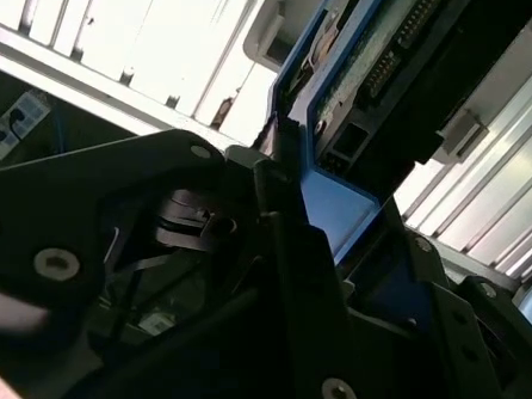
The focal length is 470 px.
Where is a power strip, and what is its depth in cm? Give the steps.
Pixel: (31, 104)
Endpoints: (4, 114), (26, 135)
Apparent size = √((26 - 4)² + (135 - 114)²) = 30 px
True size ≈ 7.7 cm
Depth = focal length × true size / apparent size = 470 × 7.7 / 30 = 120.6 cm
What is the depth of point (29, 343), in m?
0.066
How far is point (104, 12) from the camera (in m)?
0.352
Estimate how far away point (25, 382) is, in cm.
6.2
